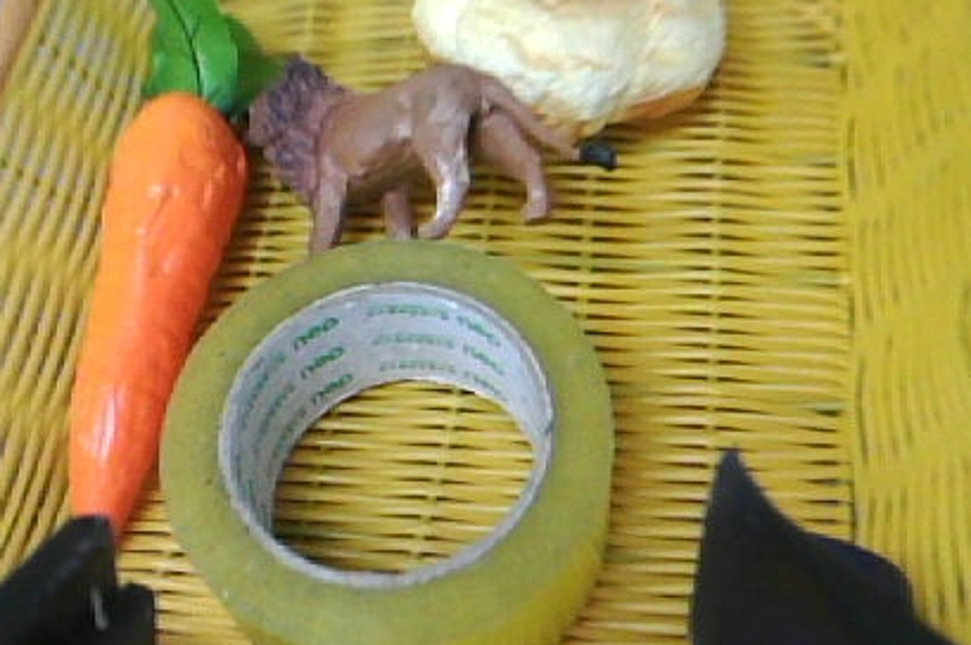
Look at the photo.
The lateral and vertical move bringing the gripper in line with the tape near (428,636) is 0 centimetres to the right and 9 centimetres down.
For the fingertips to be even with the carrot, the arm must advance 23 centimetres.
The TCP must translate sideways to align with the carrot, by 7 centimetres to the left.
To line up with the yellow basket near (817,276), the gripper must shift right.
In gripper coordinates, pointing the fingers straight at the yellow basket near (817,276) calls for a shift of 12 centimetres to the right and 5 centimetres down.
